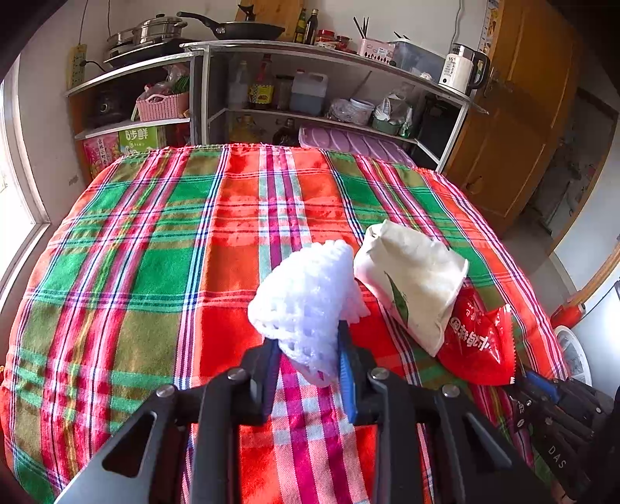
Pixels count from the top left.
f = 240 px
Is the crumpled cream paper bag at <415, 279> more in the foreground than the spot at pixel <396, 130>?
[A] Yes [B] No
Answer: [A]
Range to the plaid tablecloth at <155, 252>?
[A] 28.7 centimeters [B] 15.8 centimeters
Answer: [B]
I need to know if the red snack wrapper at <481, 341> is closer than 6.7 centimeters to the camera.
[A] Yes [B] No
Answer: [B]
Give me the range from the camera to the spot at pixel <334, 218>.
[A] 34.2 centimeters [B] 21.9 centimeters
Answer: [B]
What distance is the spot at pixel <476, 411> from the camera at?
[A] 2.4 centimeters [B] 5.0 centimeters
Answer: [B]
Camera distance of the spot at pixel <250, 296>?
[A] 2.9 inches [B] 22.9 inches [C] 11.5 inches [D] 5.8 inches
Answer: [D]
